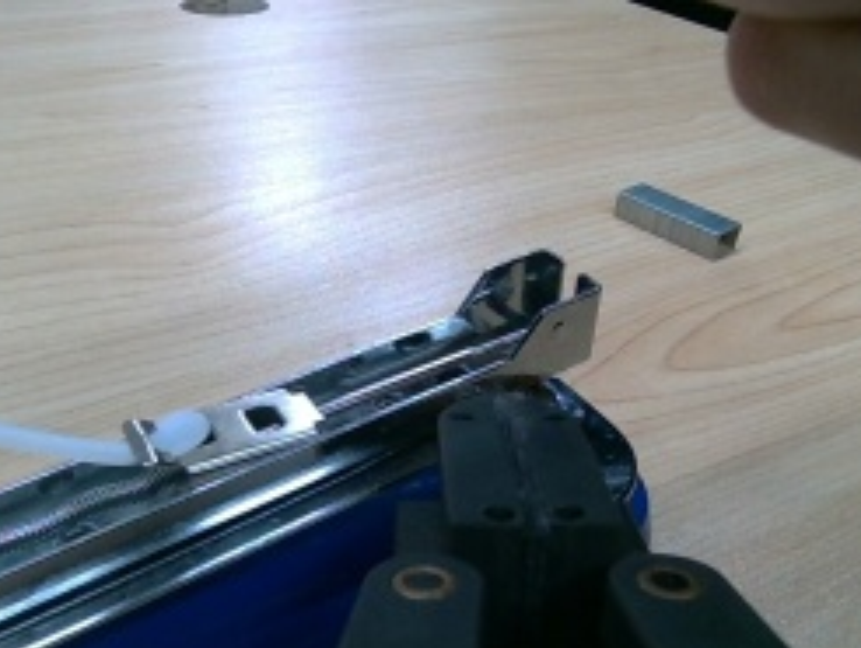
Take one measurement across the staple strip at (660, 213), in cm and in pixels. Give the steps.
Actual span ≈ 3.8 cm
Edge pixels: (617, 195), (733, 245)
Span in pixels = √((733 − 617)² + (245 − 195)²) = 126 px
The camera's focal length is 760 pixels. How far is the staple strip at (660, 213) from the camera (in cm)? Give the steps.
Distance = focal length × actual span / span in pixels = 760 × 3.8 / 126 = 22.9 cm
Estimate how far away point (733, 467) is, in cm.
15.0
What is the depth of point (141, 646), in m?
0.083
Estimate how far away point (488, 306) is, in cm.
10.8
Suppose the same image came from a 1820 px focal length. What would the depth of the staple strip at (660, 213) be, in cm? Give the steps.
Distance = focal length × actual span / span in pixels = 1820 × 3.8 / 126 = 54.9 cm
